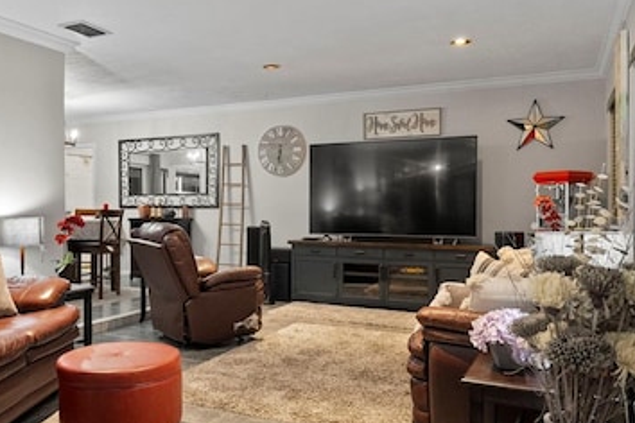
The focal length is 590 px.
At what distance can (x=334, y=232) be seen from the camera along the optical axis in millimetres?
6998

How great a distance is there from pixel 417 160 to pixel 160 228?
3.24 metres

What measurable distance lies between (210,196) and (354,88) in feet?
7.92

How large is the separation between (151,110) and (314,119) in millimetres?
2329

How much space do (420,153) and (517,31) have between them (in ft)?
6.58

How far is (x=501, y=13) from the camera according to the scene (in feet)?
14.3

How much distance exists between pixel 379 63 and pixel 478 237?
2.23m

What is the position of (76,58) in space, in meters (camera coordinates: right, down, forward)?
(-2.19, -1.39, 5.23)

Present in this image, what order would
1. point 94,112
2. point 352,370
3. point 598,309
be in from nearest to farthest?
point 598,309 < point 352,370 < point 94,112

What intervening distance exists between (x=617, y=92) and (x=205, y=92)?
429cm

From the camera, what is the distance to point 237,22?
14.4 feet

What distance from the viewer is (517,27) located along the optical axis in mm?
4714

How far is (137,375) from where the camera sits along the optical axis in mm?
2560

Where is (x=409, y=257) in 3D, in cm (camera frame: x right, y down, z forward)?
(97, 50, 641)

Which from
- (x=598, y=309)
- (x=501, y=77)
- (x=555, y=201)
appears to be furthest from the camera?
(x=501, y=77)

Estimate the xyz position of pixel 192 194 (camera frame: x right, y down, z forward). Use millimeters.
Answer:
(-1717, -227, 7938)

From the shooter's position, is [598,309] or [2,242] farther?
[2,242]

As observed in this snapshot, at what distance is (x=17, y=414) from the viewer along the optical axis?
108 inches

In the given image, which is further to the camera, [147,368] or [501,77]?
[501,77]

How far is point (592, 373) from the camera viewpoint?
141 cm

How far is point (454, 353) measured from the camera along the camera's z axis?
2.65 meters

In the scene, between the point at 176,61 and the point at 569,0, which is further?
the point at 176,61

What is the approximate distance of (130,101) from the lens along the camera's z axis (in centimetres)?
725
